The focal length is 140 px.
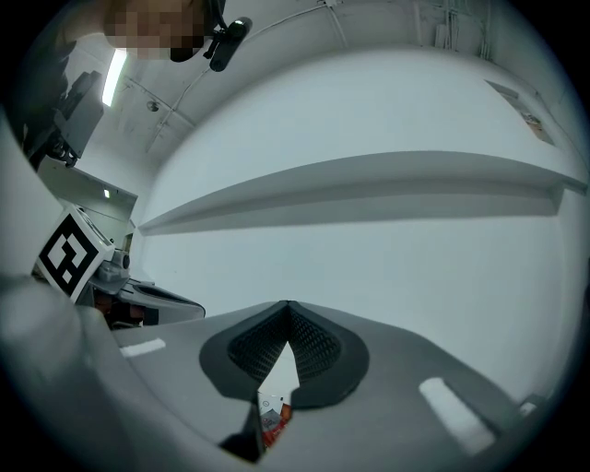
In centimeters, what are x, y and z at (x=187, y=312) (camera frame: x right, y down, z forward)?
(-12.0, 9.1, 12.4)

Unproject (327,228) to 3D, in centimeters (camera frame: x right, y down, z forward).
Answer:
(13.8, -2.1, 54.3)

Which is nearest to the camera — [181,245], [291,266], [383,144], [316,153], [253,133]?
[383,144]

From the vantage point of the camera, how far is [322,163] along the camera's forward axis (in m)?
0.445

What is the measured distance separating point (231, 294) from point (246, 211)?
456 millimetres

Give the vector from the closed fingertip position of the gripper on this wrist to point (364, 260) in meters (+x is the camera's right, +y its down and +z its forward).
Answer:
(0.258, 0.041, 0.346)

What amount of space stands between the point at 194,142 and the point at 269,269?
167.6cm

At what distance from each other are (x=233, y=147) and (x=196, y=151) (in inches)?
27.00

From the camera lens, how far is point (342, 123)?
0.443 m

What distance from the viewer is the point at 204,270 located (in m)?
0.799

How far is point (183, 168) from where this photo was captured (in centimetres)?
108.6

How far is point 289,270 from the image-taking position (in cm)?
56.1

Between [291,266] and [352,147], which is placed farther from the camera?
[291,266]

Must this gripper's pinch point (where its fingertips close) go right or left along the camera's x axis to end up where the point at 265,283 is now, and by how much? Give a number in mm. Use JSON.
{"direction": "left", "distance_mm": 112}

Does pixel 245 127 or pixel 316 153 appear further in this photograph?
pixel 245 127

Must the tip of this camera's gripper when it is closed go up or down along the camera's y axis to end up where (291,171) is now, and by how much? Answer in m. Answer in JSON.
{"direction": "up", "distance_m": 0.289}

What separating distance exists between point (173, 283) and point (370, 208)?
1518mm

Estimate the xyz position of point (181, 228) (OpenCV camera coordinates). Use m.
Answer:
(-1.058, -0.051, 1.111)

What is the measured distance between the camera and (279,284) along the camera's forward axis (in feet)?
1.839

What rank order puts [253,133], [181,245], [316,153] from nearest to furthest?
[316,153]
[253,133]
[181,245]

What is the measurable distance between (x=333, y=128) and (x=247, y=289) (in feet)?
2.593

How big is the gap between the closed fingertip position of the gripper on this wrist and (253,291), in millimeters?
570

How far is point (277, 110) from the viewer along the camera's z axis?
0.662 meters

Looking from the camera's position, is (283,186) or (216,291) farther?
(216,291)

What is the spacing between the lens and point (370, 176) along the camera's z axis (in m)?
0.474

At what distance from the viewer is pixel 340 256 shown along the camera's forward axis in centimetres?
49.2

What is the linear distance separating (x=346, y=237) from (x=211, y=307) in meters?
0.818
